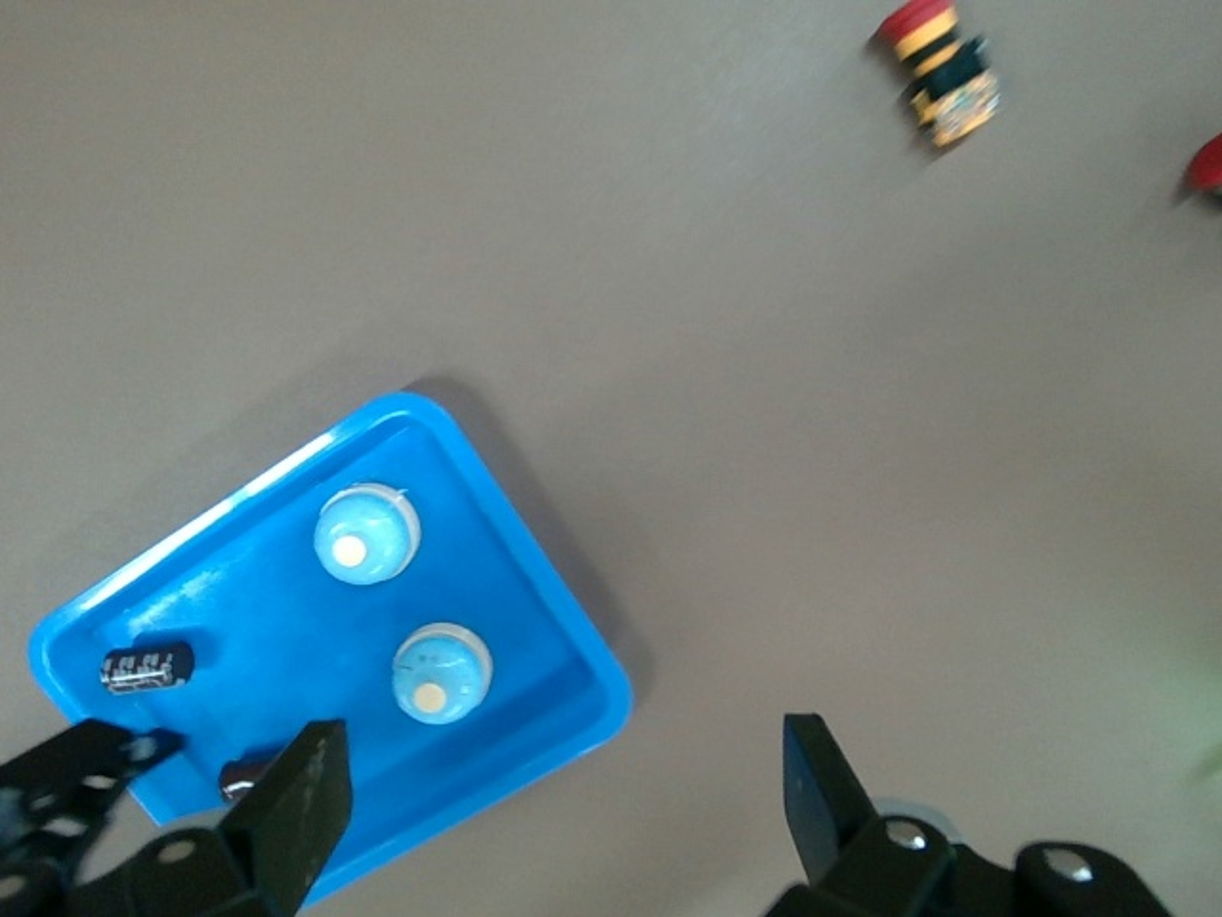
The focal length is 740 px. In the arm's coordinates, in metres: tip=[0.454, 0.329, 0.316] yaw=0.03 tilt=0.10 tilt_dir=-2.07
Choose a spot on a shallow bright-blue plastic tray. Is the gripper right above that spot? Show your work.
Shallow bright-blue plastic tray: at (294, 644)
Going straight down, the gripper lands at: (617, 457)
Offset right in the picture ≈ -0.220 m
Offset up in the picture ≈ -0.128 m
Picture right, in the arm's axes = (cos(yaw), sin(yaw)) = (cos(0.03), sin(0.03)) = (1.000, 0.030)
Picture up, in the arm's axes = (-sin(yaw), cos(yaw)) = (-0.030, 1.000)
Move = offset right × picture right + offset up × picture up = -0.220 × (1.000, 0.030) + (-0.128) × (-0.030, 1.000) = (-0.216, -0.135) m
Goal = tip + move = (0.454, 0.329) + (-0.216, -0.135) = (0.238, 0.194) m
Length of the move = √((-0.216)² + (-0.135)²) = 0.255 m
Lined up (within 0.02 m)? 0.255 ≥ 0.02, so no
